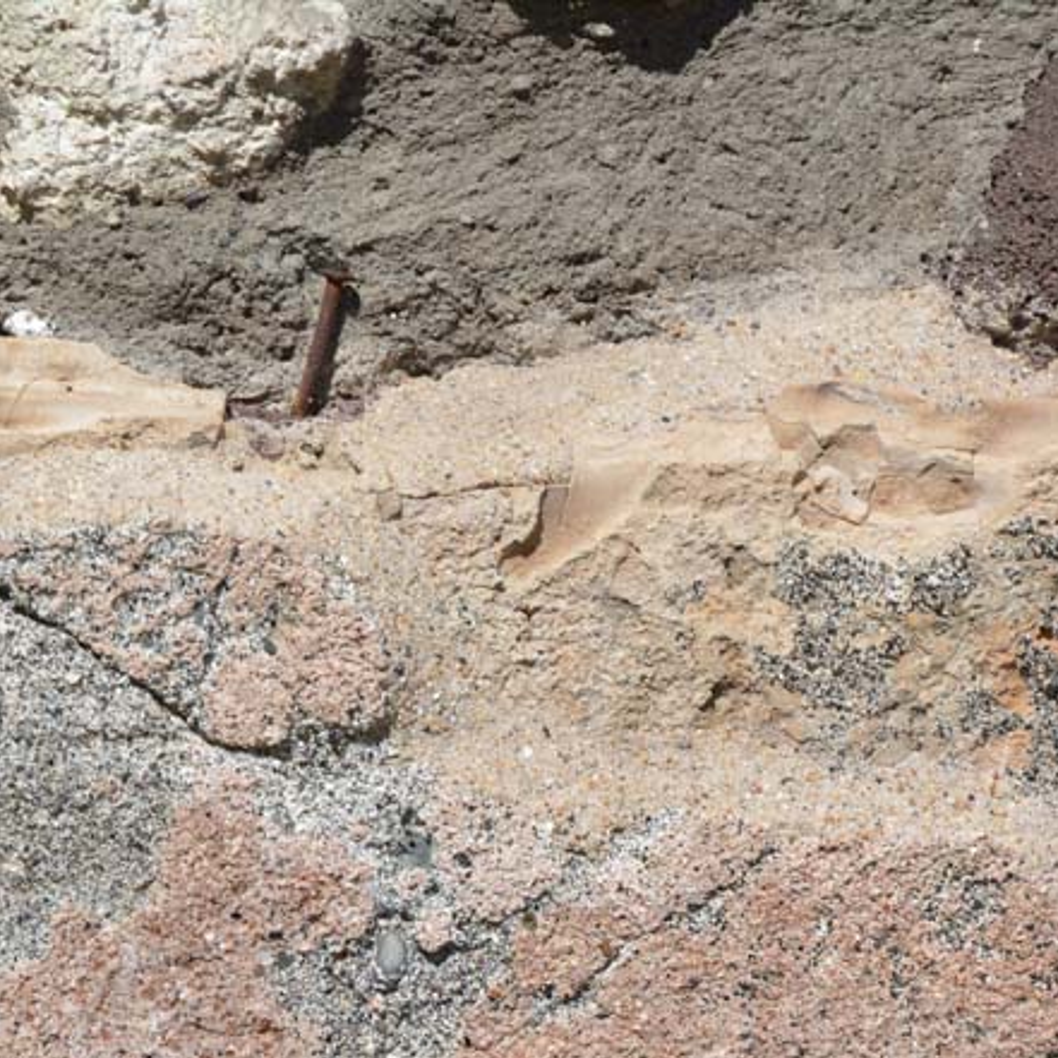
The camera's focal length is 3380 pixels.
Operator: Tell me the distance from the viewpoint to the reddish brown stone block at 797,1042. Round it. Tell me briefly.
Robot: The distance between the lens and the reddish brown stone block at 797,1042 is 109 cm.
